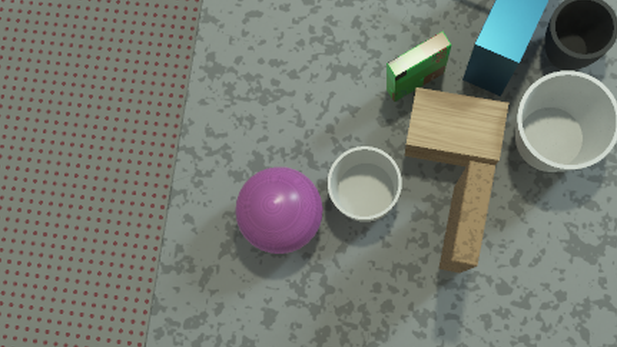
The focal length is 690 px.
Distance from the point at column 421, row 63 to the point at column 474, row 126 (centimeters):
6.2
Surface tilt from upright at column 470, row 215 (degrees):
90
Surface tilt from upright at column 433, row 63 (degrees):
1
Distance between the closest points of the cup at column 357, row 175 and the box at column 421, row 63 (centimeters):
5.0
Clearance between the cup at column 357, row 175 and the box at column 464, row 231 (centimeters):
4.1
